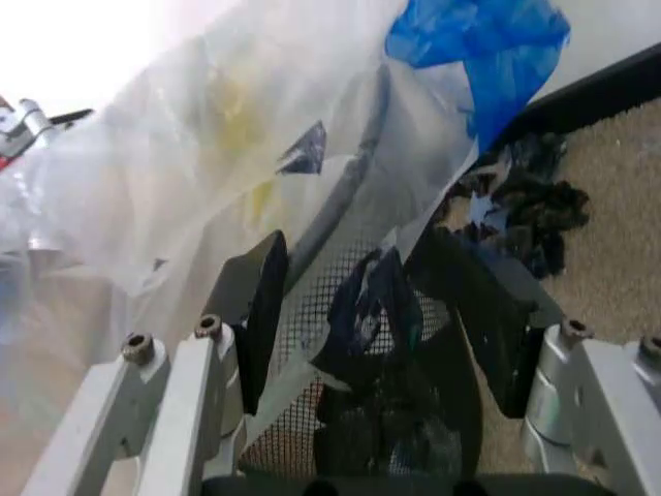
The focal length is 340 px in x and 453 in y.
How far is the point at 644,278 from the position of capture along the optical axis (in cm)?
30.2

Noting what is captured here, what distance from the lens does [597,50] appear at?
14.84 inches

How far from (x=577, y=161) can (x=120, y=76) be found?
27.41 inches

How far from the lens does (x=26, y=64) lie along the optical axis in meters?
0.599

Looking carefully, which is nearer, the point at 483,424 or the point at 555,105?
the point at 483,424

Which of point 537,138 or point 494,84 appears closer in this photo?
point 494,84

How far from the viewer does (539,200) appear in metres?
0.395

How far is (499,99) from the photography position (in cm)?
18.9

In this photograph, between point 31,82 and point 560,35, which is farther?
point 31,82

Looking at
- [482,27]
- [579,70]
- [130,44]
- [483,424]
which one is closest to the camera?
[482,27]

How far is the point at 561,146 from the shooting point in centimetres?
41.4

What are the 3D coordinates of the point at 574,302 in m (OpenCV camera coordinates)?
(0.243, 0.035, 0.326)

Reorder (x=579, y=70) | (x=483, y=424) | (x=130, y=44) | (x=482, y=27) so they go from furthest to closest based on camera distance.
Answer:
(x=130, y=44) > (x=579, y=70) > (x=483, y=424) > (x=482, y=27)

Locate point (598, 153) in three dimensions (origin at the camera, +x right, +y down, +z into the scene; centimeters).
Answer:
(32.1, -9.0, 39.2)

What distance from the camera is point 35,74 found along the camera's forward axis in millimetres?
607

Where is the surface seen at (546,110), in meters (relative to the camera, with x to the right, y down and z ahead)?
(0.279, -0.138, 0.421)

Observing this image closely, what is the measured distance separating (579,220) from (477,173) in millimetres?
142

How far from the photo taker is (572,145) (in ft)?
1.364

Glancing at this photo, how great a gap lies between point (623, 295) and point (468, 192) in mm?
206

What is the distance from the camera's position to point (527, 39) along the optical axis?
181 mm

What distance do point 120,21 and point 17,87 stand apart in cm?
31.4

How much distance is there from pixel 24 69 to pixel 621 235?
930mm

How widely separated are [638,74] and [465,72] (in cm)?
35.1
